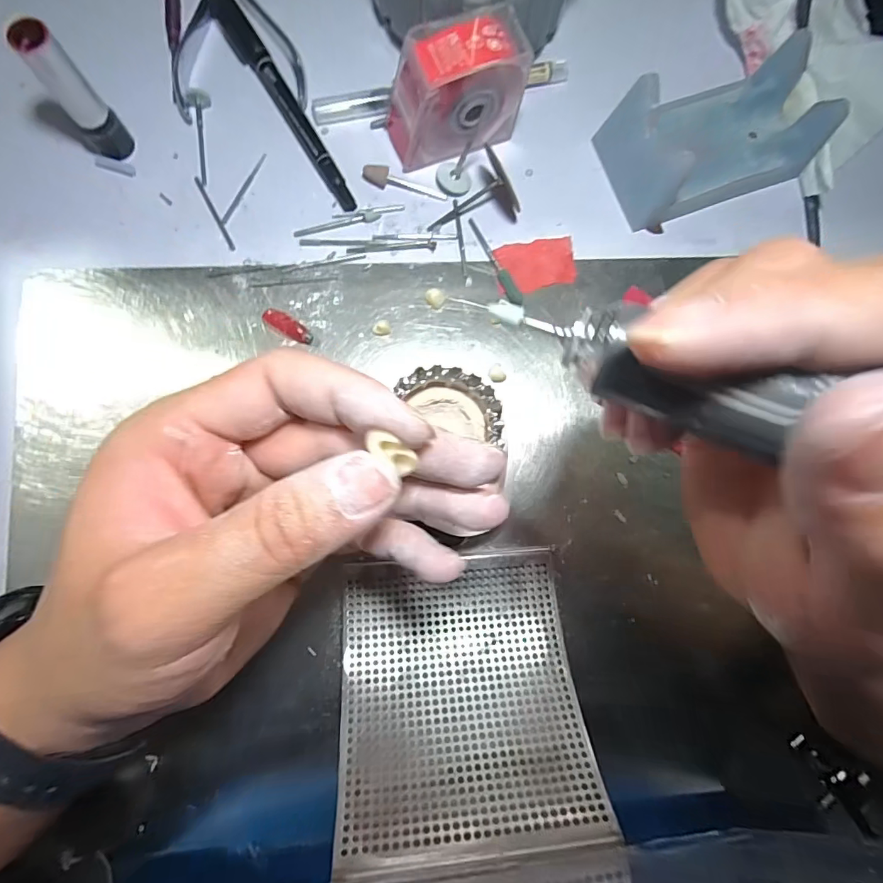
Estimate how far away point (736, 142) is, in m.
0.23
